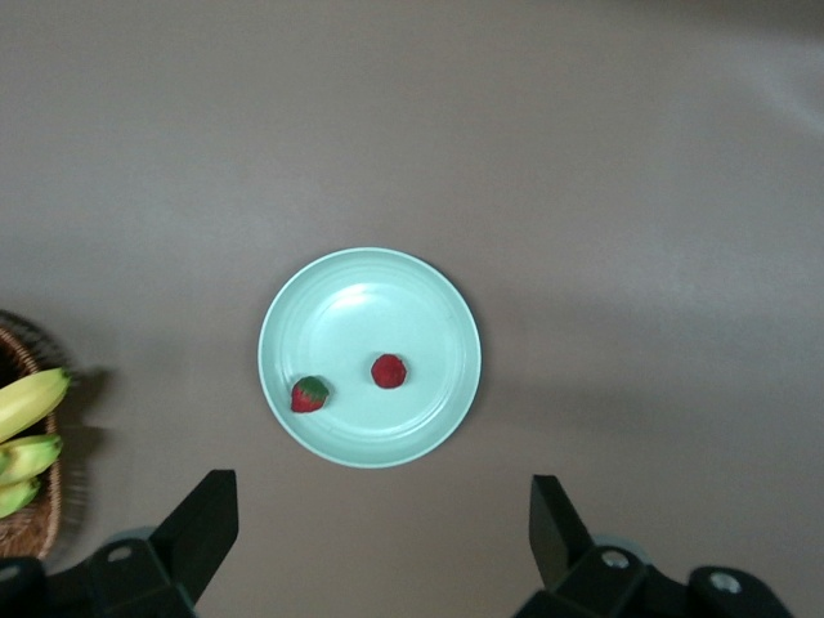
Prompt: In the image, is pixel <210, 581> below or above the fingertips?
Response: Below

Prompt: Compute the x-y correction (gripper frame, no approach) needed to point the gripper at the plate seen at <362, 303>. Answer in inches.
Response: 1.5 in to the left; 1.8 in up

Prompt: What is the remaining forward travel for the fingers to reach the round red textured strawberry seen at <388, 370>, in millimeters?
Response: Around 281 mm

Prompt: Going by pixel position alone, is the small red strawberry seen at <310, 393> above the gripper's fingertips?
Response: Yes

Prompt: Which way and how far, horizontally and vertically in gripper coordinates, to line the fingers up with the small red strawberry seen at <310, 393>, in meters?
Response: 0.084 m to the left; 0.033 m down

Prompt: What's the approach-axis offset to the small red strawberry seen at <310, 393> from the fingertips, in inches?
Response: Around 11.0 in

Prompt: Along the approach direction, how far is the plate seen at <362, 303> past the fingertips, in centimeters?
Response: Around 29.9 cm

